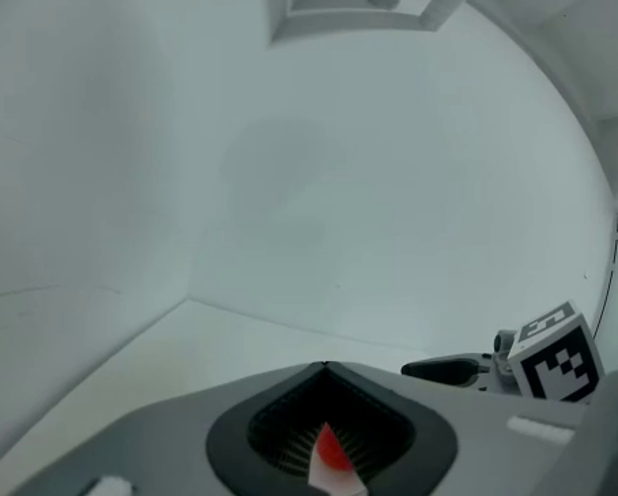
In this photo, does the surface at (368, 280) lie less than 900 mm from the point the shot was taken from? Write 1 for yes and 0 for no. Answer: 1
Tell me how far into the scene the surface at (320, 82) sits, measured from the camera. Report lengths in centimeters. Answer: 52.0 cm.
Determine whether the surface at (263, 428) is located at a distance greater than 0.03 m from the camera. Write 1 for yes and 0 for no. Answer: 1
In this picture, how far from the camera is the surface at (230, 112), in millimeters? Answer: 496 mm.
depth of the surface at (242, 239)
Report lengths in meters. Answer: 0.535 m.
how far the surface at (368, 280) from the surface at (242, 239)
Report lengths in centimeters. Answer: 36.4 cm.
